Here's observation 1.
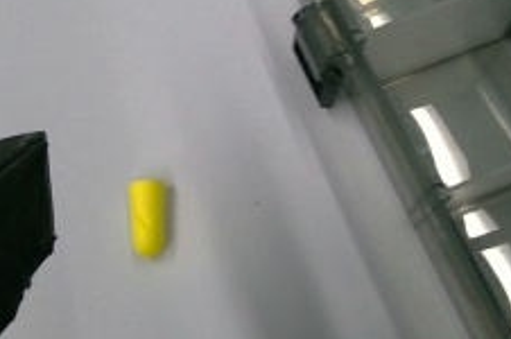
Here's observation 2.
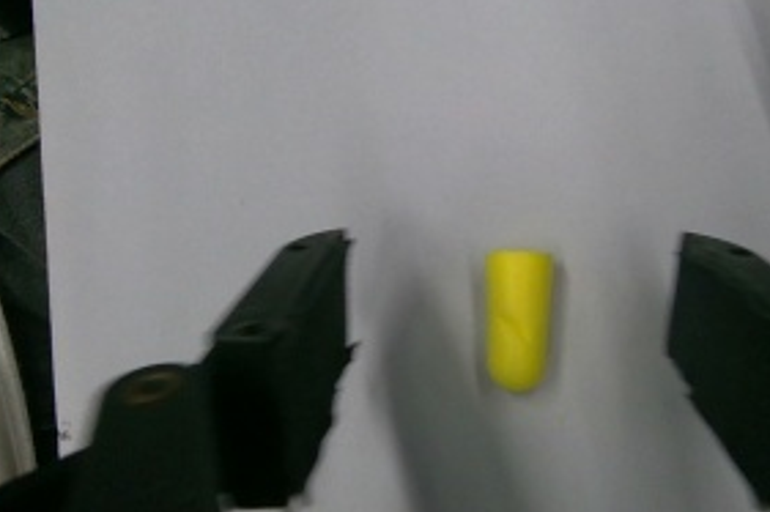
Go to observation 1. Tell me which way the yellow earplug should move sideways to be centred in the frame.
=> Right
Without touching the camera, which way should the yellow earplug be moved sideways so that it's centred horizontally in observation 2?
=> Left
